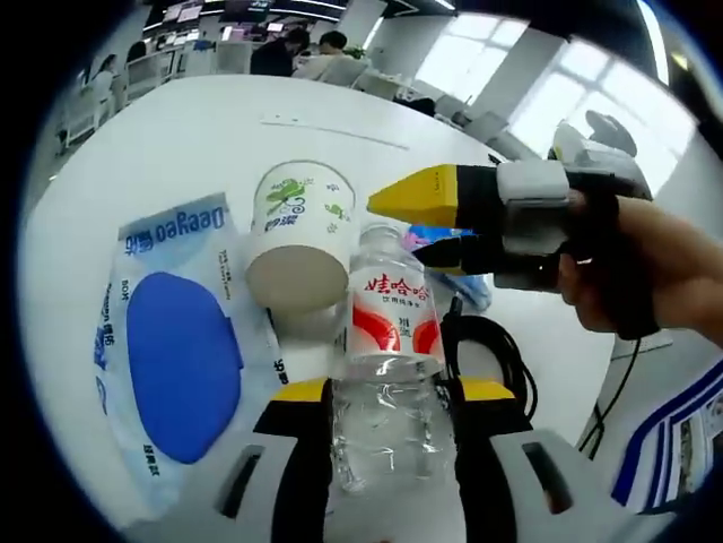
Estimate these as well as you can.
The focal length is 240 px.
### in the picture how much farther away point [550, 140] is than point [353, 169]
140.3 cm

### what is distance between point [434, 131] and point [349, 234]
77.9 cm

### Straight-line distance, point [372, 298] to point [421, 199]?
5.2 cm

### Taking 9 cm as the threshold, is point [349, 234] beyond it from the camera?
Yes

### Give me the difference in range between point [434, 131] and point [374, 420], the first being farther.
58.4 cm

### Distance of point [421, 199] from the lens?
10.4 cm

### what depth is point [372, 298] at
11.7 cm

